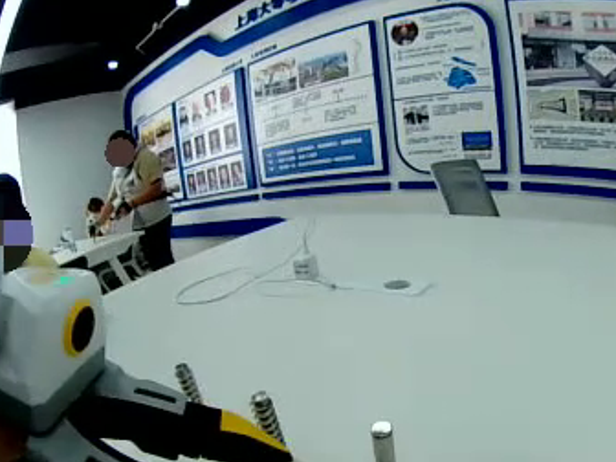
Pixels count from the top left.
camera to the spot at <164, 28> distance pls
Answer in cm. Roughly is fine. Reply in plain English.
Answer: The camera is separated from the spot at <164, 28> by 368 cm.
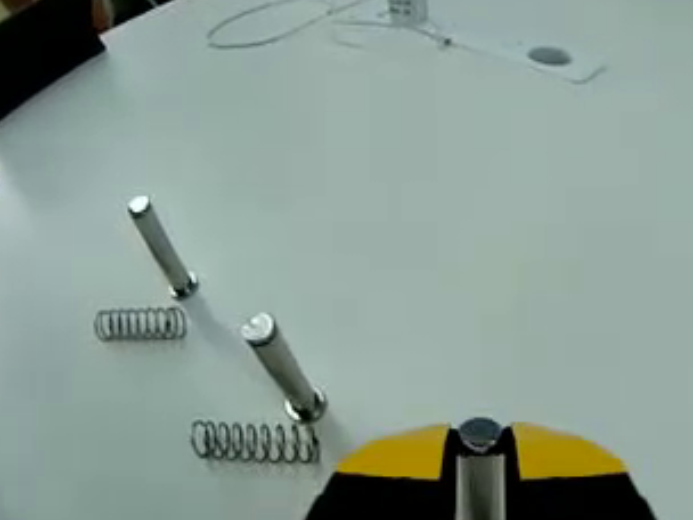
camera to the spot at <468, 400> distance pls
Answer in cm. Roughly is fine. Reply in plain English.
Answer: The camera is separated from the spot at <468, 400> by 18 cm.
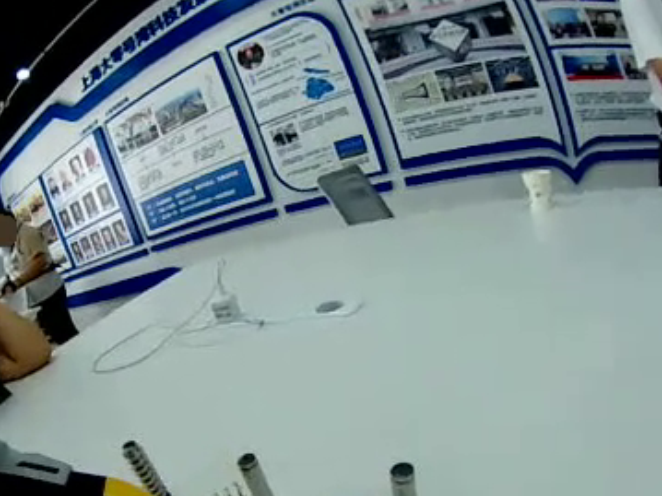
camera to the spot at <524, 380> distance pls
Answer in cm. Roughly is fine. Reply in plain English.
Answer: The camera is separated from the spot at <524, 380> by 27 cm.
